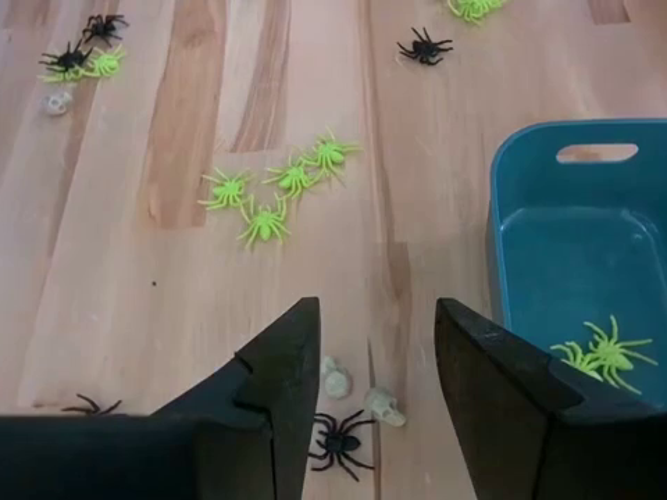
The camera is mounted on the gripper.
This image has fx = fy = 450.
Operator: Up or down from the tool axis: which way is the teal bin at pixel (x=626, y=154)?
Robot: Up
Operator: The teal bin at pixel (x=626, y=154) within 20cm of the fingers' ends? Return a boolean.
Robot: True
